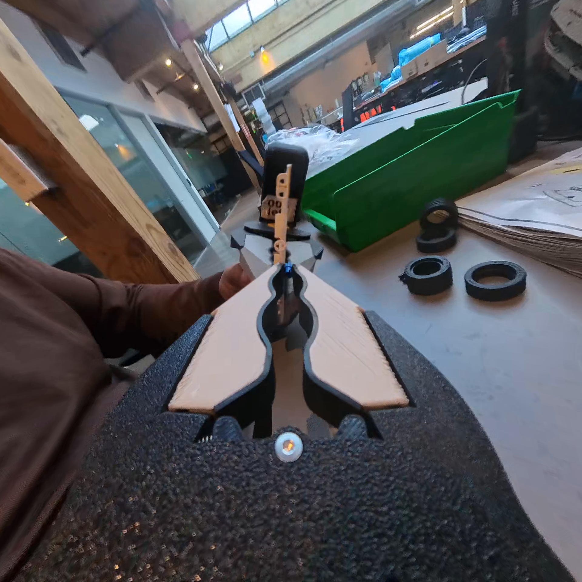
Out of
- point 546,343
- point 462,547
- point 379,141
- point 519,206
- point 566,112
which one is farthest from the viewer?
point 379,141

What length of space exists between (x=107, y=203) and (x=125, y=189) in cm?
12.3

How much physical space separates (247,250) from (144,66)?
5.589m

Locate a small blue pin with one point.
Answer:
[286, 268]

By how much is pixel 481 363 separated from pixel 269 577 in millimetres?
200

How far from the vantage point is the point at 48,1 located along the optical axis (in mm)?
2741

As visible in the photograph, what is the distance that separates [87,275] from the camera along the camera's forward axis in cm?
37.4

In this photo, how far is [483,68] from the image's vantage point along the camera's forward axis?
2.434 m

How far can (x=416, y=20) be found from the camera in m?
4.431

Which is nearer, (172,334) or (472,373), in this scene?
(472,373)

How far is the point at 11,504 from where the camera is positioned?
16.4 cm

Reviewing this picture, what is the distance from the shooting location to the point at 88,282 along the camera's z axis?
36.3 centimetres

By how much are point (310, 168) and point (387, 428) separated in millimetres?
815

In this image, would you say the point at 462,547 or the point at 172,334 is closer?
the point at 462,547

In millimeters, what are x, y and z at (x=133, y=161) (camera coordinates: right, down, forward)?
(-2398, -1978, 3719)

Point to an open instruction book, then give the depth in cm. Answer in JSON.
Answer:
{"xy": [535, 217], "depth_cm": 22.7}

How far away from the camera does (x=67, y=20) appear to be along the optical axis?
3.037m

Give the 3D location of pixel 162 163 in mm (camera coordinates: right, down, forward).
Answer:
(-2145, -2130, 4080)

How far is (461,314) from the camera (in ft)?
0.712

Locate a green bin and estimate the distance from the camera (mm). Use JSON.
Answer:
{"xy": [409, 176], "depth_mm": 342}
